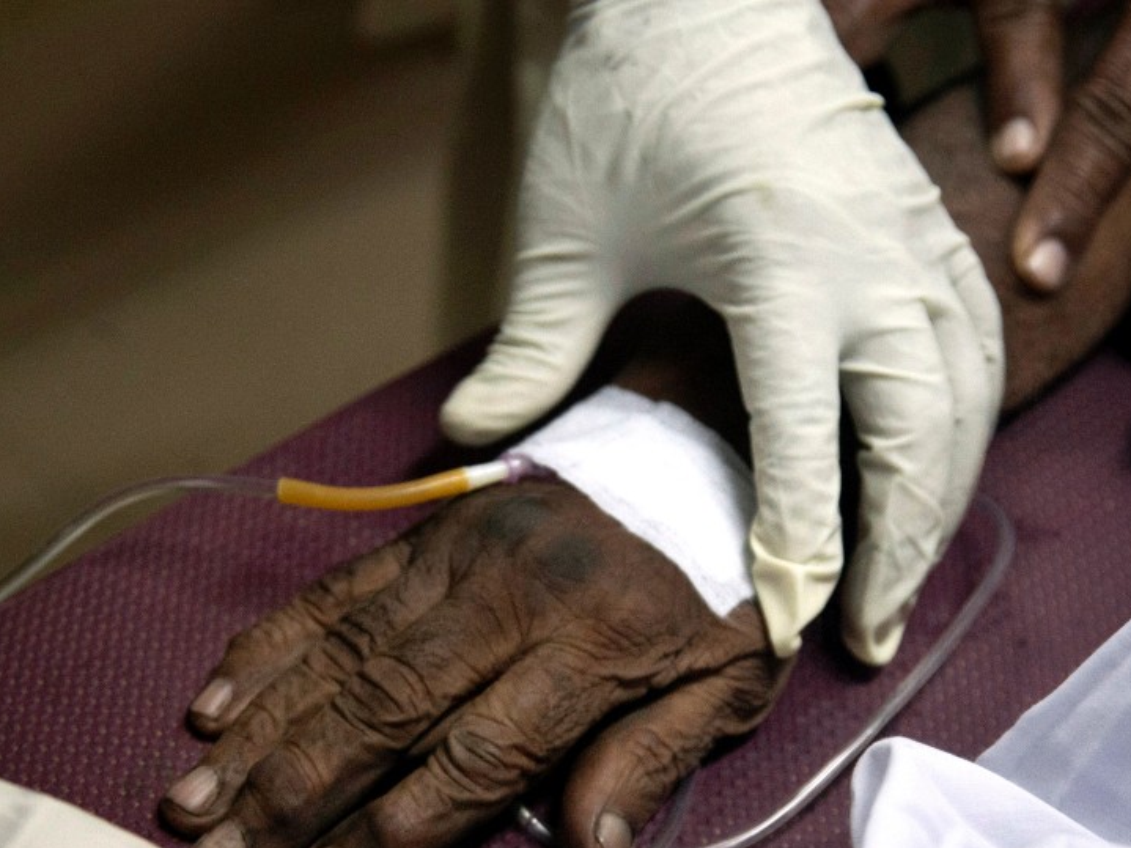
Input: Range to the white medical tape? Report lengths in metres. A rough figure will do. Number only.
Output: 0.49
